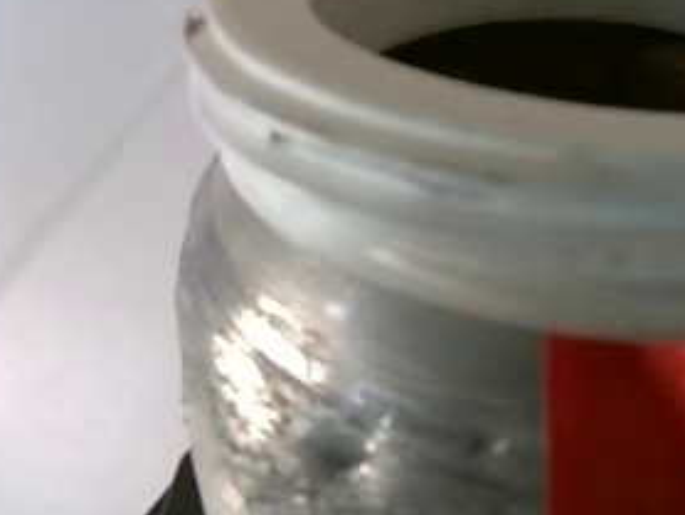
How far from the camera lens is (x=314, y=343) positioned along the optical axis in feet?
0.187

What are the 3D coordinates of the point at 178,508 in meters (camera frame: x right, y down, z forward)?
(-0.012, 0.019, 0.073)

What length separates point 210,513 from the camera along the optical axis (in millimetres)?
63

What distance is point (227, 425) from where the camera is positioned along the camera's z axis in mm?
60

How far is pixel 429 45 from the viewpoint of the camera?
69 mm

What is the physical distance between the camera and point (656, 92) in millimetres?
68

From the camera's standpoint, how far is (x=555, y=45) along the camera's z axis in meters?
0.069

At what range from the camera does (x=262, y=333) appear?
59mm

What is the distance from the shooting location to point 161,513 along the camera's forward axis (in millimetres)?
73

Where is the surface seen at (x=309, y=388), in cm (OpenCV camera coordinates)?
(-0.2, 0.8, 5.6)

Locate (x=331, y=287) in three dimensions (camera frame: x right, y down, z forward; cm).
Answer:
(-0.1, 0.2, 5.8)

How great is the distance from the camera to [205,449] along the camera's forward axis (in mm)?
63
